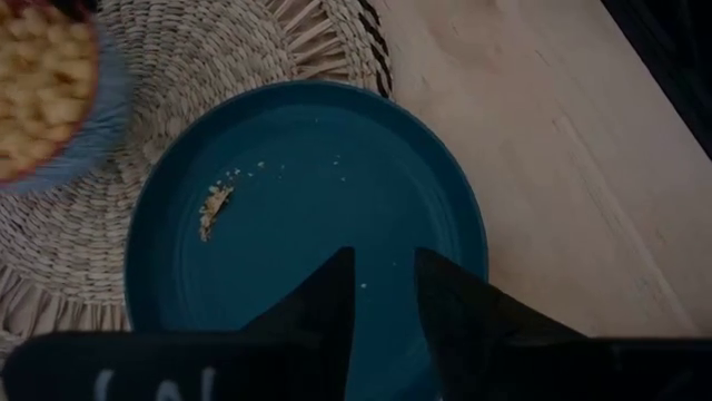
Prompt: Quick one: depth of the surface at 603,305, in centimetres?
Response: 19.8 centimetres

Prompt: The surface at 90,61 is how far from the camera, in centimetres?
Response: 19.2 centimetres

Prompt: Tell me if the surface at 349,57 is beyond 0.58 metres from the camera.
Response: Nope

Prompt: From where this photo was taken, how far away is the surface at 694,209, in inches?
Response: 7.9 inches

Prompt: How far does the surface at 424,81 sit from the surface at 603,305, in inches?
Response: 6.6 inches

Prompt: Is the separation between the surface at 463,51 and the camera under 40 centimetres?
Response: Yep

